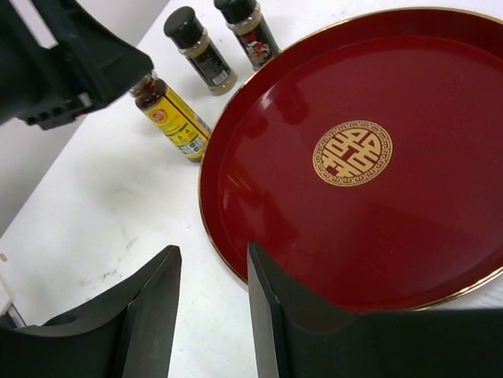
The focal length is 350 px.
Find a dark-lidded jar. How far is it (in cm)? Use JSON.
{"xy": [182, 27], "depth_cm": 37.5}
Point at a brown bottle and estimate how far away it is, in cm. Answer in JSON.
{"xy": [157, 101], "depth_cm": 34.2}
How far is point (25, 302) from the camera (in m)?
0.47
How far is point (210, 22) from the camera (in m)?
0.55
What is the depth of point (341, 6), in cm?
41.5
